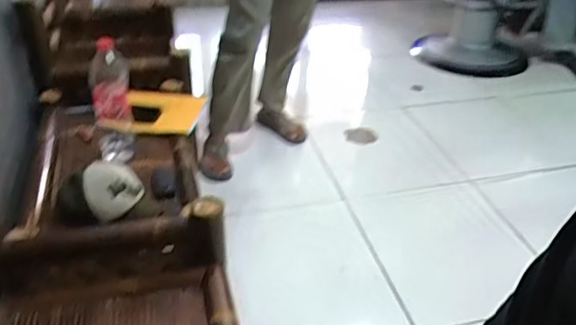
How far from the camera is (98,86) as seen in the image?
1252 millimetres

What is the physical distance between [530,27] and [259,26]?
1642 millimetres

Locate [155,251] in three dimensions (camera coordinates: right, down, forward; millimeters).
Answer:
(-267, 179, 1089)

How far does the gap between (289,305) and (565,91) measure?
1.494 meters

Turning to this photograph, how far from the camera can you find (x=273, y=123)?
2.158 metres

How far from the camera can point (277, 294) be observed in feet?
6.764

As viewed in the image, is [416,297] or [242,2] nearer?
[242,2]

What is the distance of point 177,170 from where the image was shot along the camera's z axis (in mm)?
1275

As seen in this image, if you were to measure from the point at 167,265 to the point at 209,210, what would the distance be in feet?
0.521

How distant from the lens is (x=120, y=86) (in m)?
1.233

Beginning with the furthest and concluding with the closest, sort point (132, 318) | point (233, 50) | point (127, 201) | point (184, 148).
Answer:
point (233, 50), point (184, 148), point (127, 201), point (132, 318)

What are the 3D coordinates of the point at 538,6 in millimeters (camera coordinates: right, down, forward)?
(1196, -743, 2572)

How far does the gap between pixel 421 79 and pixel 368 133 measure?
380 mm

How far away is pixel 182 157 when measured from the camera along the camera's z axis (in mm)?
1374

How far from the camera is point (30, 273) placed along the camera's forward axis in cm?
106.9

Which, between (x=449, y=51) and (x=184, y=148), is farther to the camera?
(x=449, y=51)

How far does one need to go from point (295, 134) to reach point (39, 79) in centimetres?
94.8

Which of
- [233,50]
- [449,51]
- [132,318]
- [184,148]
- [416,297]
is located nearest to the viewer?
[132,318]

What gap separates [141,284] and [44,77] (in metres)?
0.764

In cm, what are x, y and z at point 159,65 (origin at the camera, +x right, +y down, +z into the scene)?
(-34.8, -26.3, 145.8)

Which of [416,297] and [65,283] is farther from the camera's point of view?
[416,297]

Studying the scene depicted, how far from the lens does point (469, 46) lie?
230.5 cm

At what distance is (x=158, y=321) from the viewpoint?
3.320 feet
